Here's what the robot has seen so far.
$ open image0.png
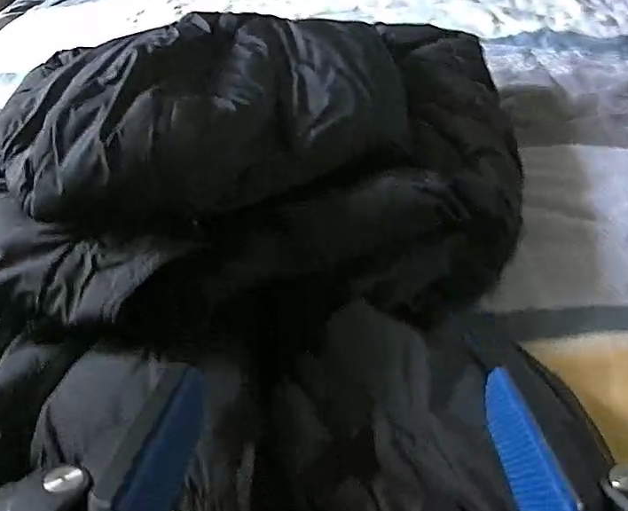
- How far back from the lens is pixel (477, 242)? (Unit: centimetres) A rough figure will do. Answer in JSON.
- {"answer_cm": 32}
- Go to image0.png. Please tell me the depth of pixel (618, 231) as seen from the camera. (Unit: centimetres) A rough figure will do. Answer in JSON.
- {"answer_cm": 36}
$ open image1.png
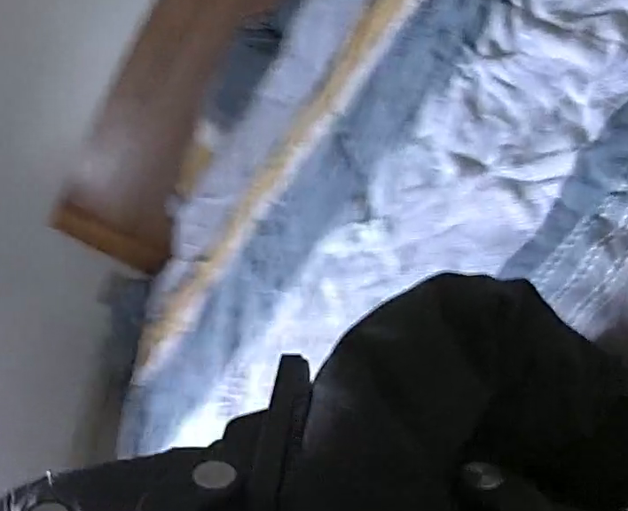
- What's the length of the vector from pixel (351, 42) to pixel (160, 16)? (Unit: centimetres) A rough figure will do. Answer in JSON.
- {"answer_cm": 70}
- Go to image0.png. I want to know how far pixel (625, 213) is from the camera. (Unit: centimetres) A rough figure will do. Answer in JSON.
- {"answer_cm": 37}
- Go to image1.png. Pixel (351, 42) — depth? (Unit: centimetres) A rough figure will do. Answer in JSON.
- {"answer_cm": 115}
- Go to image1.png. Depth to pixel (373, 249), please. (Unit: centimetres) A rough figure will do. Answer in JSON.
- {"answer_cm": 61}
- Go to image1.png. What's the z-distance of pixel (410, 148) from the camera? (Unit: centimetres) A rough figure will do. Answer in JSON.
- {"answer_cm": 64}
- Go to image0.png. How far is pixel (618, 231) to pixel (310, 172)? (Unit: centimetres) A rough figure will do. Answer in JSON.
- {"answer_cm": 23}
